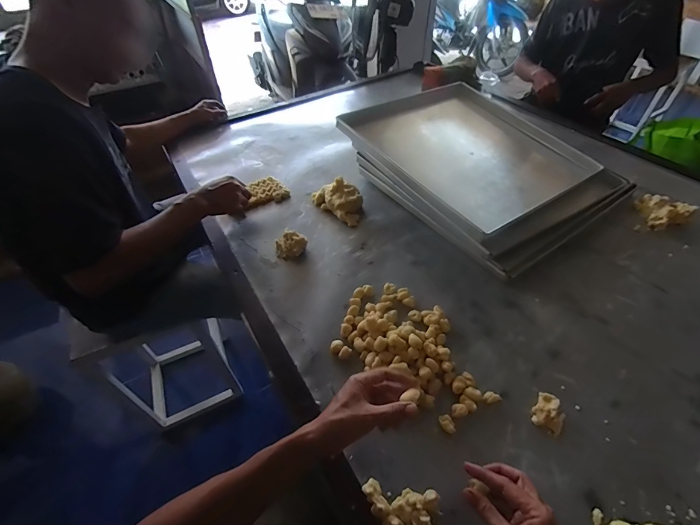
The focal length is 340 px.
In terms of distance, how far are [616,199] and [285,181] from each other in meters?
0.830

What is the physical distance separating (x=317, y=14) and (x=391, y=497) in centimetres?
245.2

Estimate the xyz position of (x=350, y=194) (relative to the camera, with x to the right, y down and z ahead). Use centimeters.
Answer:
(0.2, -16.5, 83.0)

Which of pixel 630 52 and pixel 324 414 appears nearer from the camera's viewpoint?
pixel 324 414

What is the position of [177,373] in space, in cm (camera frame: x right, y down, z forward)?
(-64.0, 41.4, 127.9)

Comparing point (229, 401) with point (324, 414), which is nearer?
point (324, 414)

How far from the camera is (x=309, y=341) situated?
60.9 centimetres

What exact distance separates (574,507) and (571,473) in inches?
1.56

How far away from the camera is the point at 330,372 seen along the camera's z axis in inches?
22.21

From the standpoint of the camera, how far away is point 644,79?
1242mm

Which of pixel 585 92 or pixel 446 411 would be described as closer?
pixel 446 411

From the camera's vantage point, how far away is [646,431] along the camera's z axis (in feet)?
1.589

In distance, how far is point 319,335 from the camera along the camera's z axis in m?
0.616

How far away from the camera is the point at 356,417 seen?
40.7 cm

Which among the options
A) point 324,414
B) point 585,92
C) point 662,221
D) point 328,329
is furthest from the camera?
point 585,92

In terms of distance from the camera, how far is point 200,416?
1184 millimetres

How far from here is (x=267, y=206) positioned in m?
0.880

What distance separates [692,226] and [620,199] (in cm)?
14.5

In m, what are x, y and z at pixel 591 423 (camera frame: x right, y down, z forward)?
(0.349, 0.233, 0.499)

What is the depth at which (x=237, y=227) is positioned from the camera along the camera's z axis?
828 mm

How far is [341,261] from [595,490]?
0.535 m

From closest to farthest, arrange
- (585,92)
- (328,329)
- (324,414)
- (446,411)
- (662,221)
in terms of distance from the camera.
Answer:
1. (324,414)
2. (446,411)
3. (328,329)
4. (662,221)
5. (585,92)

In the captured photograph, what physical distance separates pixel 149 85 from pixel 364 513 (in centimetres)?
241.6
